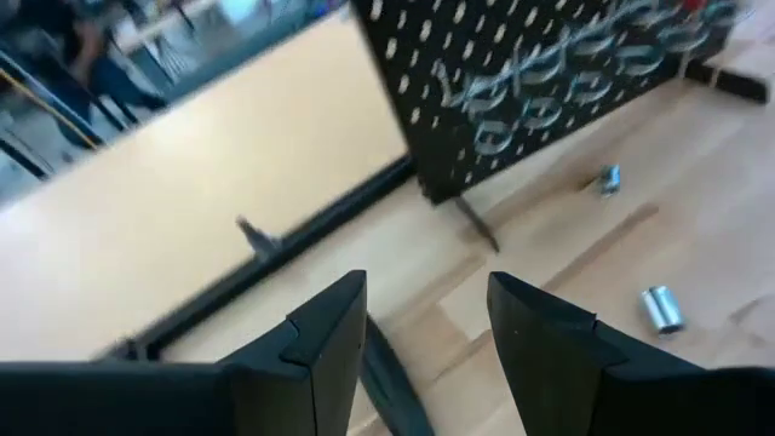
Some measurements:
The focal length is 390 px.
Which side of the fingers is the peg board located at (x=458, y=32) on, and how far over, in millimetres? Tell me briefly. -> Close to 33 millimeters to the right.
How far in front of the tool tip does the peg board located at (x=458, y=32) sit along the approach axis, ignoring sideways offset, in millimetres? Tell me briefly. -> 187 millimeters from the fingertips.
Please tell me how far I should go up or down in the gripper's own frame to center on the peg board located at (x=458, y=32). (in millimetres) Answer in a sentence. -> Jog 85 millimeters up.
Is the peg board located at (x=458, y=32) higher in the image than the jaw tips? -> Yes.
